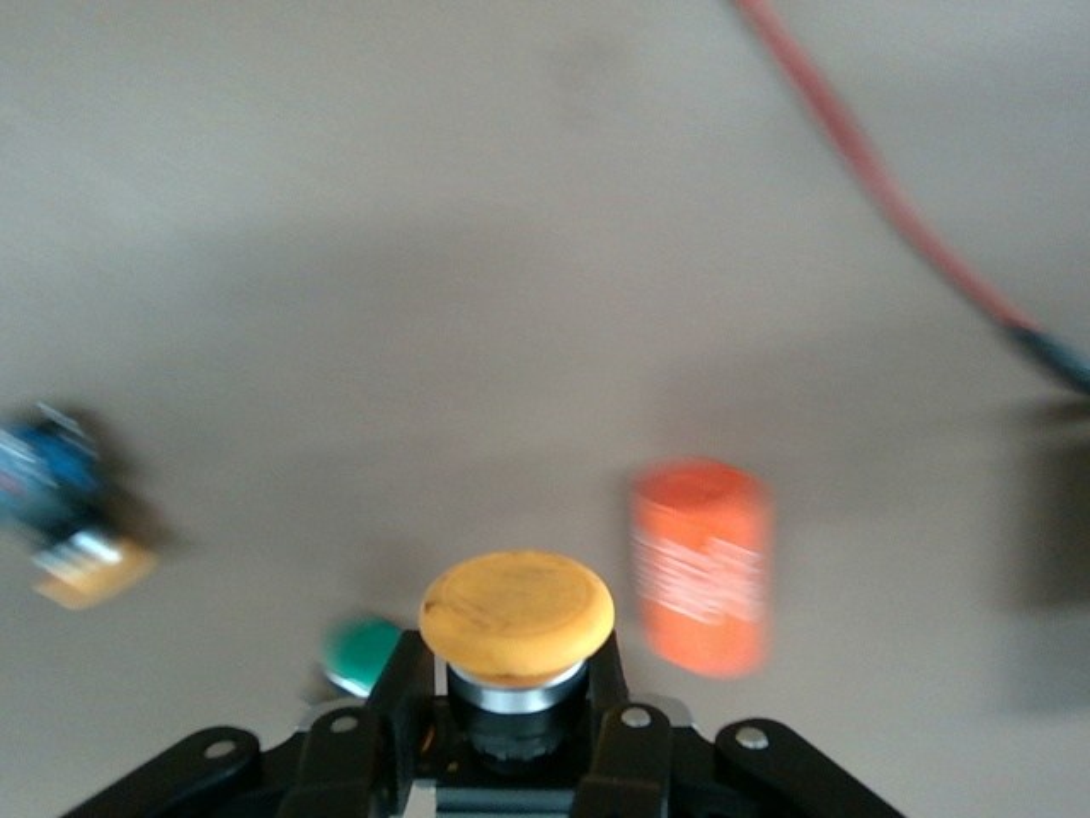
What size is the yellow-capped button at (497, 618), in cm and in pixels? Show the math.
Actual span: about 3.8 cm
Edges: (419, 618), (613, 618)
Span in pixels = 613 - 419 = 194 px
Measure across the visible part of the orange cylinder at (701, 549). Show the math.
Actual span: about 9.2 cm
Edges: (701, 459), (701, 673)
Span in pixels = 673 - 459 = 214 px
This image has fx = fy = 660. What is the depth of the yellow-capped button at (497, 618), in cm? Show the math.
Depth = focal length * actual span / span in pixels = 660 * 3.8 / 194 = 12.9 cm
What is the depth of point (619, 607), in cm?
32.4
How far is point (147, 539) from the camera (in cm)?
30.6
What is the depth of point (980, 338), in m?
0.272
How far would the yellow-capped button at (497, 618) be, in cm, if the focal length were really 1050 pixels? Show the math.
Depth = focal length * actual span / span in pixels = 1050 * 3.8 / 194 = 20.6 cm
